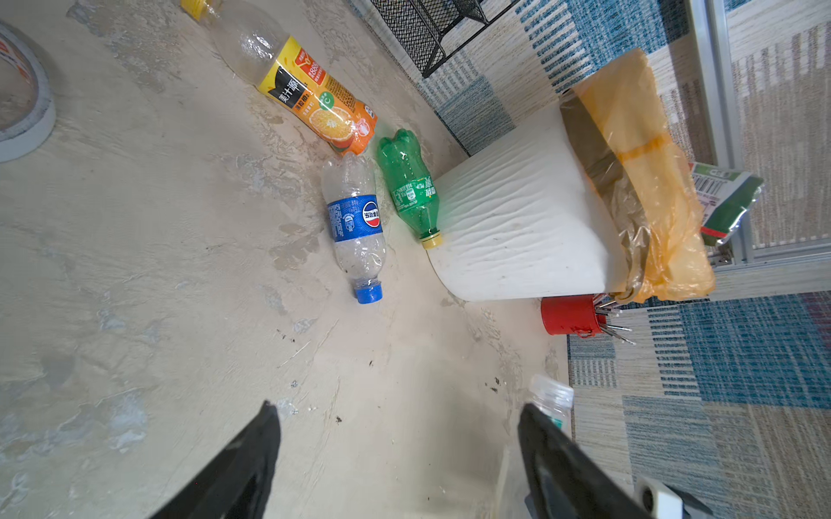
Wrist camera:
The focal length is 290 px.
Choose which is longer in real life, the white ribbed bin at pixel (532, 242) or the bottle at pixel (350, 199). Answer in JSON. -> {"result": "white ribbed bin"}
Compared to the white ribbed bin at pixel (532, 242), does the bottle lie to the left or the right in this wrist-camera image? Answer in JSON. -> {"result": "left"}
